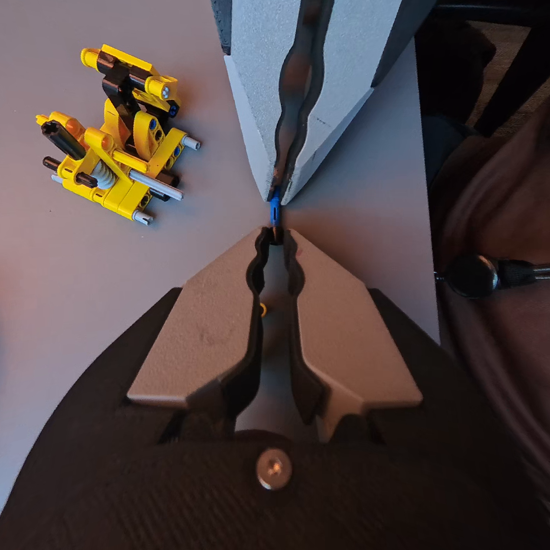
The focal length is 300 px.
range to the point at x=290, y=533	4.5 centimeters
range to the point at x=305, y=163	13.4 centimeters
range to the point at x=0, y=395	13.7 centimeters
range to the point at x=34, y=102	16.4 centimeters
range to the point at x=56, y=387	13.8 centimeters
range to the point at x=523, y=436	19.7 centimeters
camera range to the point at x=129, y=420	6.2 centimeters
